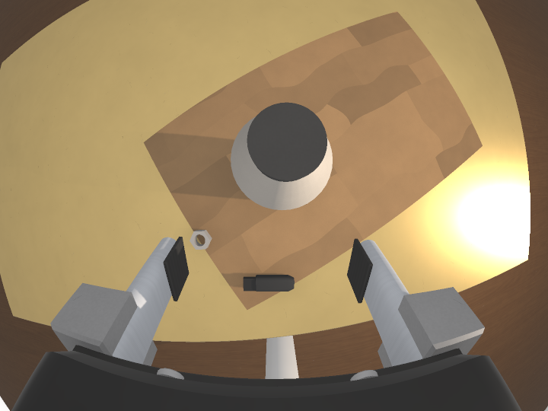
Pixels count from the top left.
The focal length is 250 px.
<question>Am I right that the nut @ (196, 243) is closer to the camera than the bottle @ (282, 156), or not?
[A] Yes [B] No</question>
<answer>[B]</answer>
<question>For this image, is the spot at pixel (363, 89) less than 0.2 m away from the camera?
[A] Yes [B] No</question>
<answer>[B]</answer>
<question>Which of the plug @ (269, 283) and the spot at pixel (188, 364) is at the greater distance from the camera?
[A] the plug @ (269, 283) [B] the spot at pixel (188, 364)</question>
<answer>[B]</answer>
